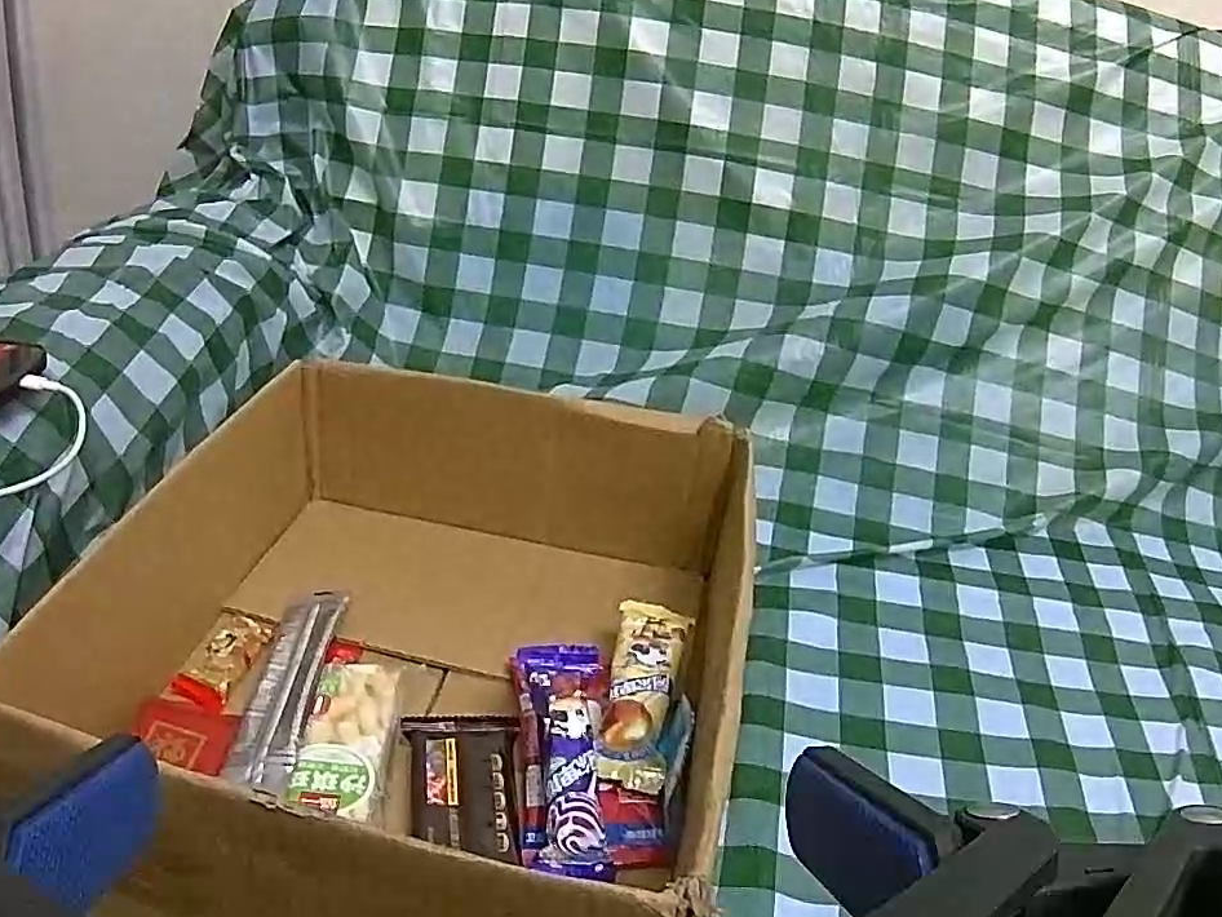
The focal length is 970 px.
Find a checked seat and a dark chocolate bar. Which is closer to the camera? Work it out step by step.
Checked seat: at (1065, 691), depth ≈ 51.8 cm
Dark chocolate bar: at (464, 776), depth ≈ 41.6 cm
Comparison: 41.6 < 51.8
Closer: dark chocolate bar
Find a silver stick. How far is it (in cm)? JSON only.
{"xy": [289, 698], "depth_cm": 45.1}
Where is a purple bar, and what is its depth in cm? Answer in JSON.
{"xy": [572, 769], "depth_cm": 39.7}
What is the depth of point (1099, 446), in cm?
66.3
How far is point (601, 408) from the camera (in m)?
0.55
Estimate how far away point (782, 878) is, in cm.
41.1
